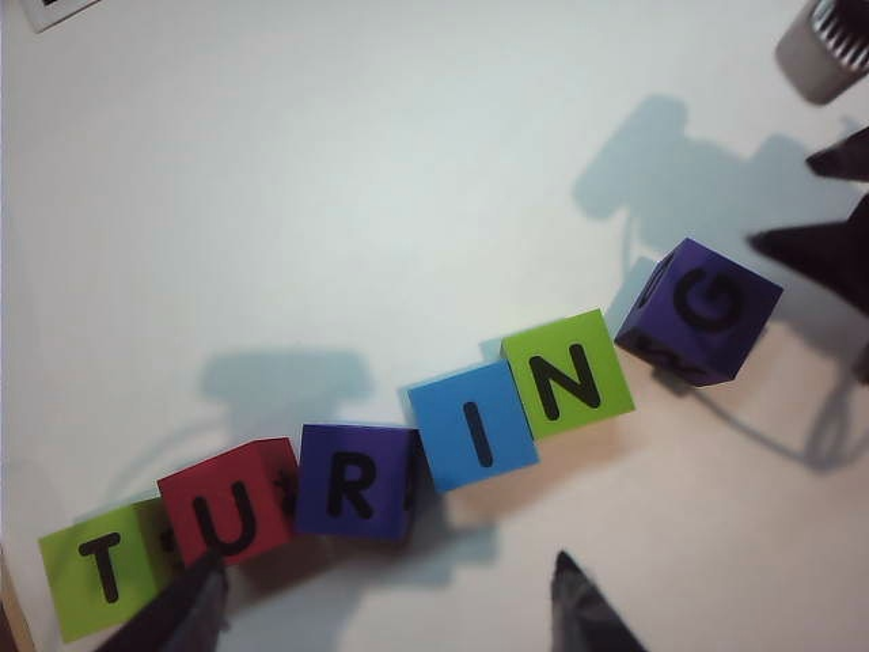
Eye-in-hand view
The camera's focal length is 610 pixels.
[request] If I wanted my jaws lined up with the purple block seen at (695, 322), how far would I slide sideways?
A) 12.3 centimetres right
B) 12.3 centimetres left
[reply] A
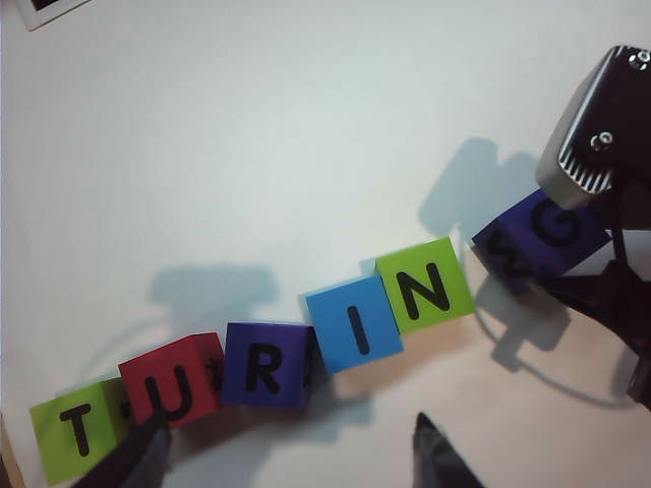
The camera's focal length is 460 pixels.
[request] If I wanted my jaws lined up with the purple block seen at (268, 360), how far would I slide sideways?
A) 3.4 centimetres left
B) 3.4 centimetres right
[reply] A
